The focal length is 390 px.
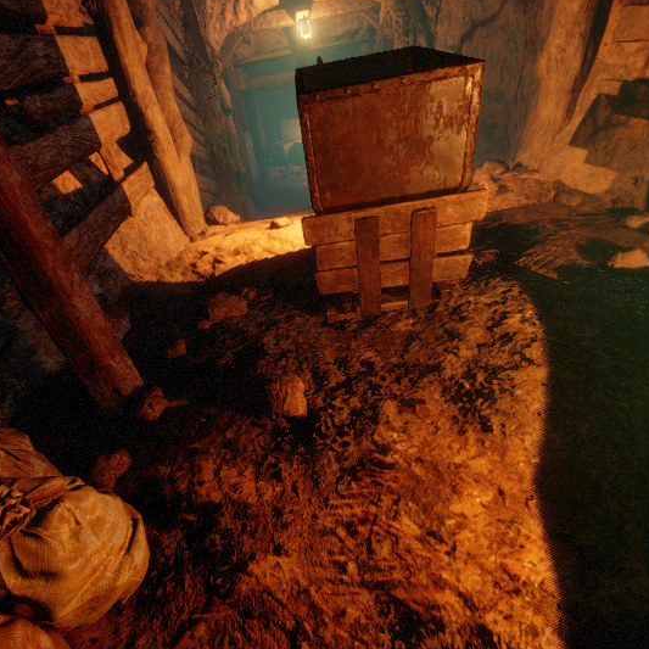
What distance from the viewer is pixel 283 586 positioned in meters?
1.65

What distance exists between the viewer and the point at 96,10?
10.7ft

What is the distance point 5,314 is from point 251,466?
2088 mm

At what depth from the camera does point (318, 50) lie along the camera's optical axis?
10782 mm

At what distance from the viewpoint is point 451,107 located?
2330 mm

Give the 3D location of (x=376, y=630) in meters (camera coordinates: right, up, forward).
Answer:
(0.20, -1.20, 1.50)

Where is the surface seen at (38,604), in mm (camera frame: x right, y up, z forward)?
(-967, -945, 1226)

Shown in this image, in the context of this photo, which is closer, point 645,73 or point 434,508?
point 434,508

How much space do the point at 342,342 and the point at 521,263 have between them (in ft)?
5.59

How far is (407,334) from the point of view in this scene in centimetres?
283

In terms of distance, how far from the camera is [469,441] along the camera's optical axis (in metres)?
2.10

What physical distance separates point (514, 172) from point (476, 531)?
13.8 ft

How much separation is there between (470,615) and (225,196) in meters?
7.39

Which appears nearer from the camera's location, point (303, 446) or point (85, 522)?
point (85, 522)

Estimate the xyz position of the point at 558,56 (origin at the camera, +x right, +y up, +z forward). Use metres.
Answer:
(2.21, 2.54, 3.95)

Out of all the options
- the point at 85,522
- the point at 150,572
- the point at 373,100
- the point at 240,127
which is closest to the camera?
the point at 85,522

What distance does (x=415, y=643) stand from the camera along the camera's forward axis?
1.46 meters

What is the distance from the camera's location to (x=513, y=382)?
230cm

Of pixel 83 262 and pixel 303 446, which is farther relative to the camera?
pixel 83 262

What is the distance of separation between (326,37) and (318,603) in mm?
12267

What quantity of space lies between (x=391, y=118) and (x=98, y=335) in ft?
6.96

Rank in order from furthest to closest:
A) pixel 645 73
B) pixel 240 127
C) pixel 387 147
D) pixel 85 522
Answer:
pixel 240 127
pixel 645 73
pixel 387 147
pixel 85 522

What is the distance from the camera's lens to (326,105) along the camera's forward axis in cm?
227
